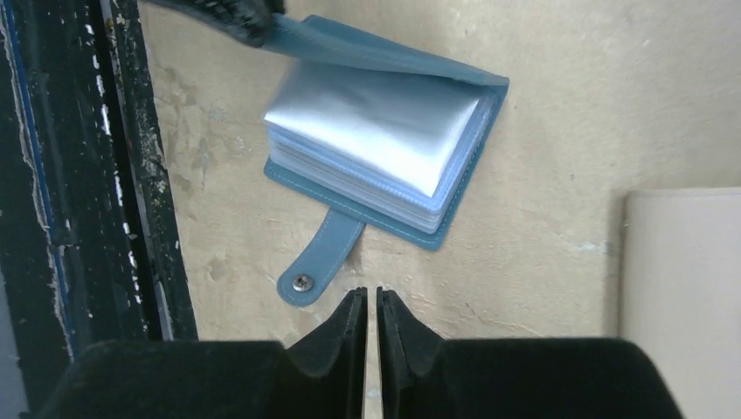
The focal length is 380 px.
Give the horizontal offset in the image from the fingertips to the pale teal-green wallet seen at (356, 52).
Answer: Left by 0.4 centimetres.
How far is the card holder seen at (382, 113) in front of your fingers, counting only the gripper's forward direction?
(1) 2.8 centimetres
(2) 4.3 centimetres
(3) 6.6 centimetres
(4) 10.2 centimetres
Answer: 3
would 4 centimetres of forward travel leave the gripper short of the pale teal-green wallet seen at (356, 52)
(1) Yes
(2) No
Answer: 1
